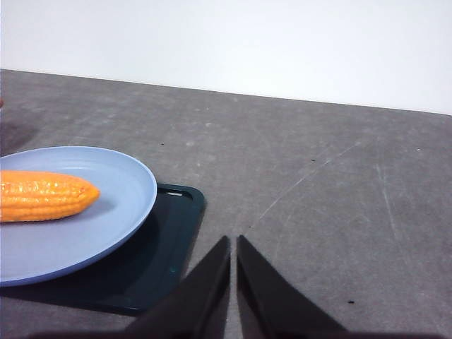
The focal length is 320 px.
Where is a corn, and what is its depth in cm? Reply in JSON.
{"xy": [35, 195], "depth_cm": 28.4}
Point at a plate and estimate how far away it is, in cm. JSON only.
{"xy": [39, 251], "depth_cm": 27.1}
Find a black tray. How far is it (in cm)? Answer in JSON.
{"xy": [126, 282], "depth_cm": 25.3}
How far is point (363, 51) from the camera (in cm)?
63.4
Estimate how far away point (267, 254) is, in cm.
29.6
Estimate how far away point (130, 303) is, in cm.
23.6
